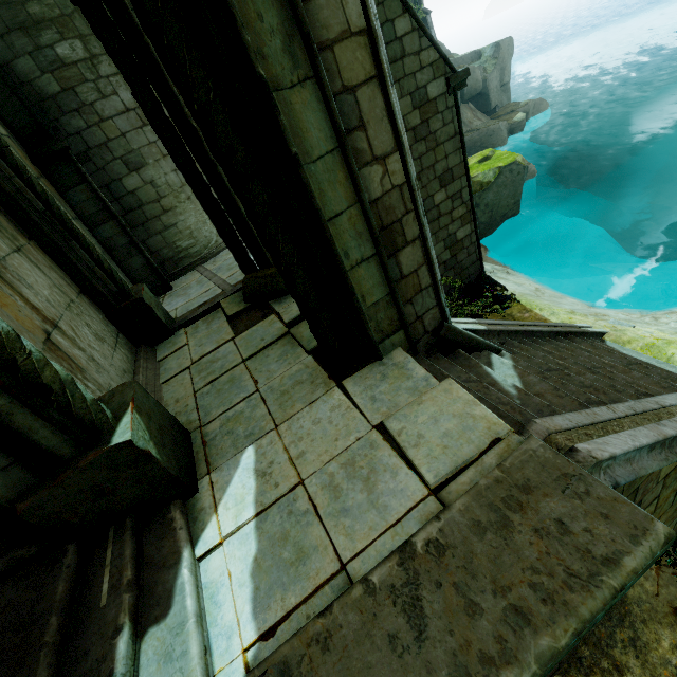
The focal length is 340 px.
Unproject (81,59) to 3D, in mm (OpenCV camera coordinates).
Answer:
(-5906, -6417, 7793)

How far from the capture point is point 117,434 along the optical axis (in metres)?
2.90

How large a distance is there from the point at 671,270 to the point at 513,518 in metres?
13.6

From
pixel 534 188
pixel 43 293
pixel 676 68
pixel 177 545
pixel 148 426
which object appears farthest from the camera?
pixel 676 68

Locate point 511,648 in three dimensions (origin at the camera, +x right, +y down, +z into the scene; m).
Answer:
(0.88, 1.57, 1.71)

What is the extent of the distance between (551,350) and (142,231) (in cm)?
1037

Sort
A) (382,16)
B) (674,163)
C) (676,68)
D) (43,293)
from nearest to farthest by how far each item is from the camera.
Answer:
(43,293) < (382,16) < (674,163) < (676,68)

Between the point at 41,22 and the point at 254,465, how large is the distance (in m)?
10.6

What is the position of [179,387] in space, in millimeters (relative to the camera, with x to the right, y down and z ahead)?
(-2375, 734, 5051)

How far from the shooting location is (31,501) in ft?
8.59

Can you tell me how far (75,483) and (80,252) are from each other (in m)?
4.42

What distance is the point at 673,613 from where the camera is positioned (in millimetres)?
4605

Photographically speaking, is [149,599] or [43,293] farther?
[43,293]

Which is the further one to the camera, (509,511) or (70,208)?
(70,208)

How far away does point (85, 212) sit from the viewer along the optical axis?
8.20 m

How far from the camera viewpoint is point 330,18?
2.43 metres

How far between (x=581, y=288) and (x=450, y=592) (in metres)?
12.0

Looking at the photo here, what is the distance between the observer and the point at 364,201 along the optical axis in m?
2.99

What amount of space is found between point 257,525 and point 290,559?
45 centimetres

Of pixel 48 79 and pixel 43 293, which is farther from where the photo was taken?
pixel 48 79

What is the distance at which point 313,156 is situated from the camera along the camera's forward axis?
268cm

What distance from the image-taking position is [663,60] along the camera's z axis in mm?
44812

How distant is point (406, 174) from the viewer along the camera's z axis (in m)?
3.15
